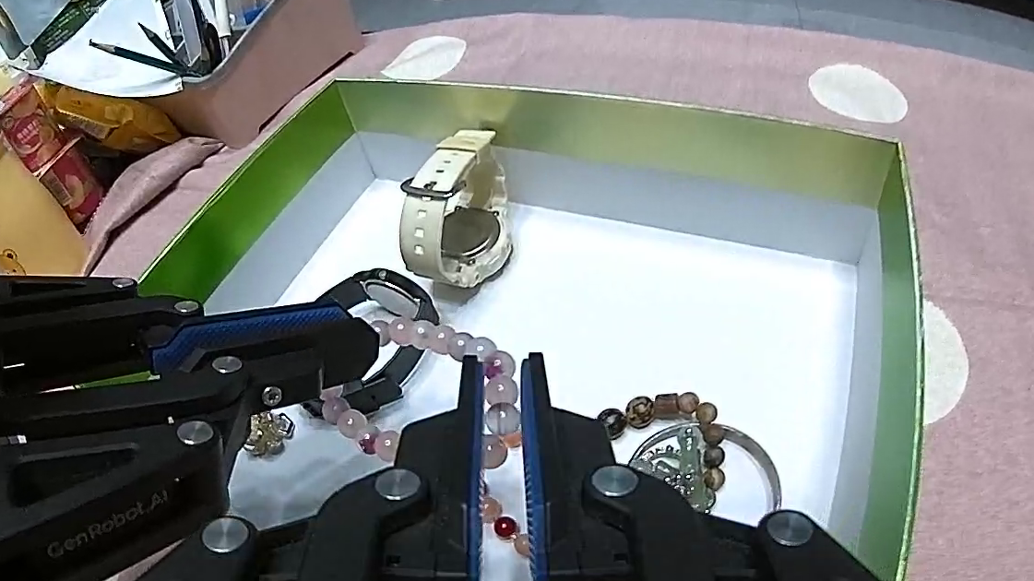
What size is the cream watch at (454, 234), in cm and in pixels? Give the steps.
True size ≈ 6.6 cm
Opposite edges: (444, 140), (461, 287)
Size in pixels = √((461 − 444)² + (287 − 140)²) = 148 px
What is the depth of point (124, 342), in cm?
12.4
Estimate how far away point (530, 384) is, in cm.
10.9
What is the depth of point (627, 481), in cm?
7.9
